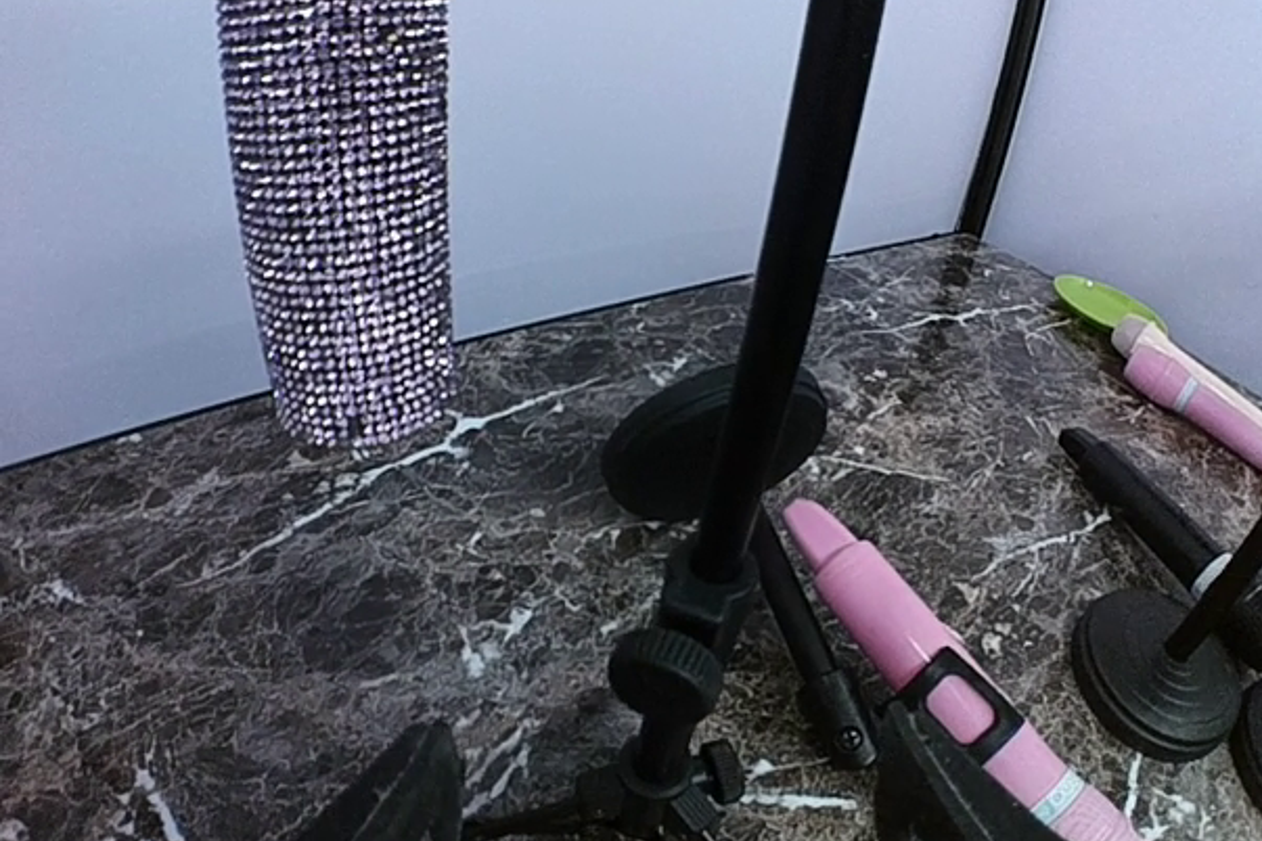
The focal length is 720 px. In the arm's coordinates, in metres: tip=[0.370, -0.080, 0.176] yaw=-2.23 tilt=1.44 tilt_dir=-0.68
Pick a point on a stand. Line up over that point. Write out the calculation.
Stand: at (662, 793)
Where the gripper would land: below the picture
Offset right in the picture ~ 0.012 m
Offset up in the picture ~ 0.042 m
Picture right, in the arm's axes = (cos(yaw), sin(yaw)) = (cos(-2.23), sin(-2.23)) = (-0.612, -0.790)
Picture up, in the arm's axes = (-sin(yaw), cos(yaw)) = (0.790, -0.612)
Move = offset right * picture right + offset up * picture up = 0.012 * (-0.612, -0.790) + 0.042 * (0.790, -0.612) = (0.026, -0.035) m
Target = tip + move = (0.370, -0.080) + (0.026, -0.035) = (0.396, -0.115) m
Length of the move = sqrt(0.026**2 + (-0.035)**2) = 0.044 m
Lined up before moving (within 0.02 m)? 0.044 >= 0.02, so no
